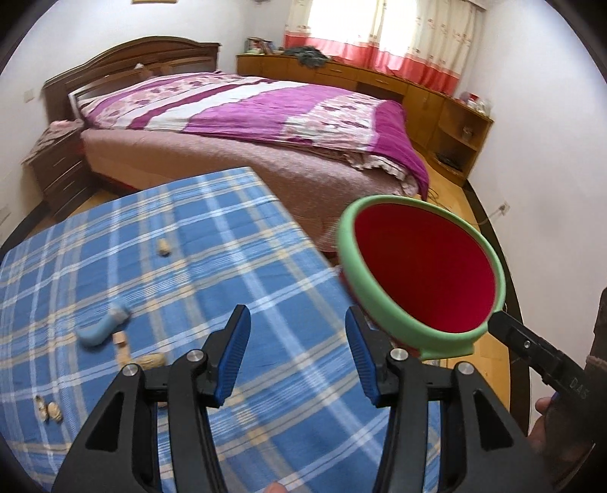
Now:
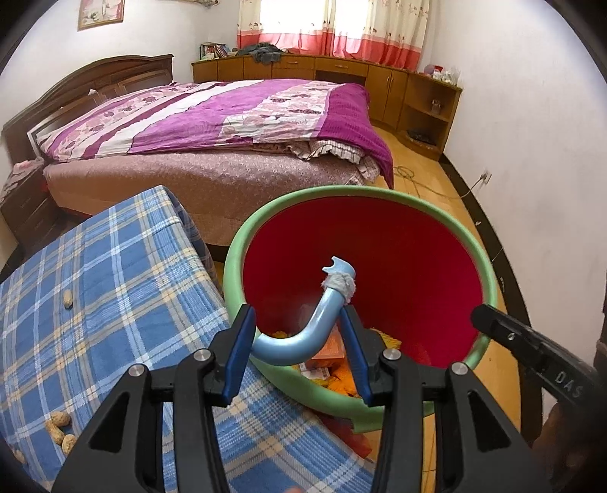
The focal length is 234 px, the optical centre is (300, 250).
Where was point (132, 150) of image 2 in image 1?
[188, 130]
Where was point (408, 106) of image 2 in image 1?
[440, 130]
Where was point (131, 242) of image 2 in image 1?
[232, 208]
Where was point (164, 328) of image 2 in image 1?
[281, 278]
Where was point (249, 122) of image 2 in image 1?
[310, 126]
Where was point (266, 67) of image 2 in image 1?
[310, 71]
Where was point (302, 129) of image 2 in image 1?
[358, 142]
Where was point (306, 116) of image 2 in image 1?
[360, 130]
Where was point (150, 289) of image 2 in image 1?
[263, 248]
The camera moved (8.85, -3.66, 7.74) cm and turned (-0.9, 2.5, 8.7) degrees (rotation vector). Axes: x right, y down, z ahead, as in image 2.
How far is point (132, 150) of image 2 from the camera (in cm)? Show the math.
Same point in image 1: (188, 130)
Lens distortion: too large to triangulate
Estimated depth ≈ 64.7 cm
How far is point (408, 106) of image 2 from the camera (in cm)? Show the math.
Same point in image 1: (440, 130)
Lens distortion: too large to triangulate
Estimated depth ≈ 190.5 cm
